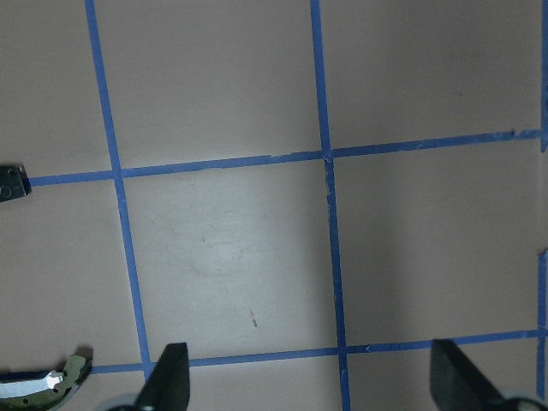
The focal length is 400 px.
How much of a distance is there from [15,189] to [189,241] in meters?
0.20

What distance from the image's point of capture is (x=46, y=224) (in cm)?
46.4

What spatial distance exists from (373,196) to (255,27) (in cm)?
22.6

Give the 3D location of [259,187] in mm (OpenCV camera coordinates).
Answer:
(-19, -22, 453)

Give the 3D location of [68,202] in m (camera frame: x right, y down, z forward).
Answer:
(-0.241, -0.005, 0.459)

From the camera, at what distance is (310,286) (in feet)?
1.55

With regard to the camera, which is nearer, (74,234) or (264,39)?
(264,39)

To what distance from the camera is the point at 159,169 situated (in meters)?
0.45

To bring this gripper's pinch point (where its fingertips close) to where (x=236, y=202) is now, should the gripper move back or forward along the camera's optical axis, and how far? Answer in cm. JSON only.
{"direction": "forward", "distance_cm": 29.6}

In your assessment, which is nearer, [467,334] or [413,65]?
[413,65]

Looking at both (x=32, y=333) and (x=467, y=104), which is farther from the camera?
(x=32, y=333)

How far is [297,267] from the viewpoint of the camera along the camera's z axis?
1.537 ft

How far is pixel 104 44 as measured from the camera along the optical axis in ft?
1.41

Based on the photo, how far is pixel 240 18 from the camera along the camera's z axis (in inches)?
16.68

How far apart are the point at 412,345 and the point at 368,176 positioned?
0.702 ft

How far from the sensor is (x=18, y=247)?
0.47 meters

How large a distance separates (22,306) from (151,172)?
0.763 feet

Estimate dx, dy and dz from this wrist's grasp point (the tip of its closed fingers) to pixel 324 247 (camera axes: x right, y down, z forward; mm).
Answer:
(43, -11, 303)

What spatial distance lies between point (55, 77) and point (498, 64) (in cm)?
48.4

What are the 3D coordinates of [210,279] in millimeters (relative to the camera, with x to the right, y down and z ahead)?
(-79, 86, 472)

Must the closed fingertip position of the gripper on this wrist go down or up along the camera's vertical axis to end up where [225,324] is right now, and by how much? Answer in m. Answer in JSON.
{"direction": "down", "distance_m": 0.084}

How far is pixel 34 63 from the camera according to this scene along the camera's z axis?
43.4cm

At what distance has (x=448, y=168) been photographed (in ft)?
1.47

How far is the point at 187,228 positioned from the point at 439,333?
32.8 centimetres

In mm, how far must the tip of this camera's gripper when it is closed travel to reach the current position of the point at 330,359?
355
